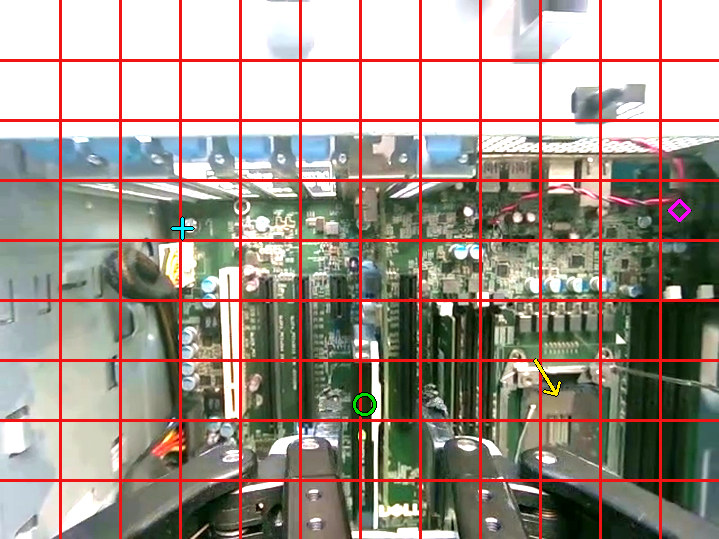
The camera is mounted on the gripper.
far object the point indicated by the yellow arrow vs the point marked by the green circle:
the point indicated by the yellow arrow
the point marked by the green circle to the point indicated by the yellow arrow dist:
14.2 cm
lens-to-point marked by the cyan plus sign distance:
25.5 cm
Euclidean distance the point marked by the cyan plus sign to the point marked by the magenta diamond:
29.7 cm
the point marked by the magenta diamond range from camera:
26.6 cm
